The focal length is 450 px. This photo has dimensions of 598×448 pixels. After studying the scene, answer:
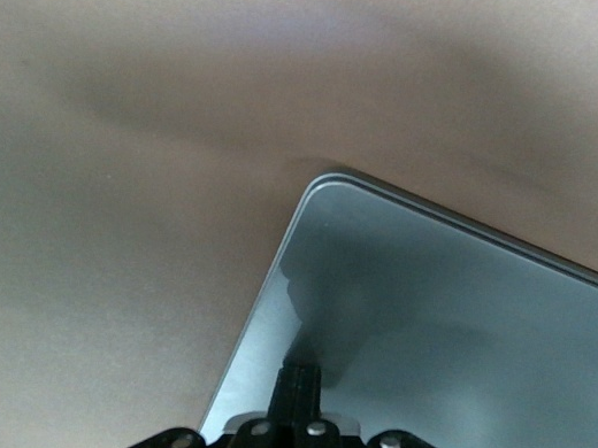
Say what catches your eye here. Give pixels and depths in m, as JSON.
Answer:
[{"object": "lid", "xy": [473, 337], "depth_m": 0.155}]

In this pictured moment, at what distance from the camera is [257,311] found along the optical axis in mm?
158

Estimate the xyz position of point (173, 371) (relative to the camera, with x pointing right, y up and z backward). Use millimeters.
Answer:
(-51, -60, -183)

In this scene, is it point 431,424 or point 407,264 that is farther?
point 431,424

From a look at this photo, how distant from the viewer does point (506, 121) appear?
121mm

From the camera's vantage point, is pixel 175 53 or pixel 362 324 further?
pixel 362 324

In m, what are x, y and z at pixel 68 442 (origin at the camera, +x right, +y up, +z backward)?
(-0.108, -0.103, -0.213)

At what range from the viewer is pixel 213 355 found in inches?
6.93

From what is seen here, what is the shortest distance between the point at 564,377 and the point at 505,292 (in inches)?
1.96

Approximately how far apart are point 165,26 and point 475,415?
0.18 metres

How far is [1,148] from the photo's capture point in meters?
0.14

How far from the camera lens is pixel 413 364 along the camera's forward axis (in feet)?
0.54

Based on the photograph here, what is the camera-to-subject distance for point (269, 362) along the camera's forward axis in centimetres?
17.0

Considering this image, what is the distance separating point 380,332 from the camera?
15.7 cm

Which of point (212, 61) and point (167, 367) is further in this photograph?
point (167, 367)

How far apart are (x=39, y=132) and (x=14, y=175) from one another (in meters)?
0.02

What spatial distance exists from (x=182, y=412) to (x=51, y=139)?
12.5 cm

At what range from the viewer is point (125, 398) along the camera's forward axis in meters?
0.19
